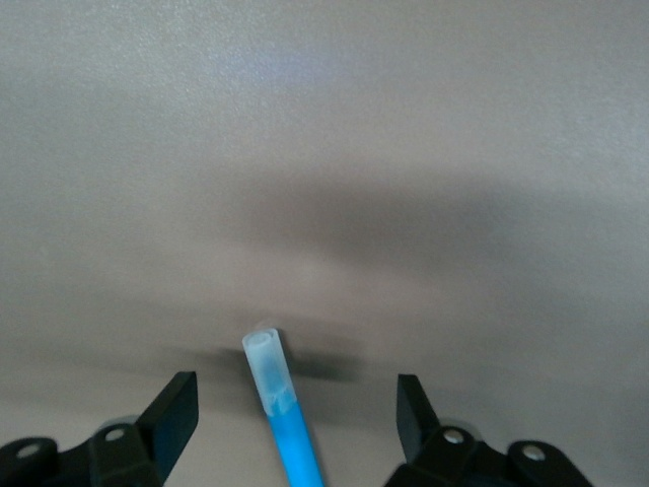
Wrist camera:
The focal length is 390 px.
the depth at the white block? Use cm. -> not in the image
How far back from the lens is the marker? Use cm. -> 16.7 centimeters
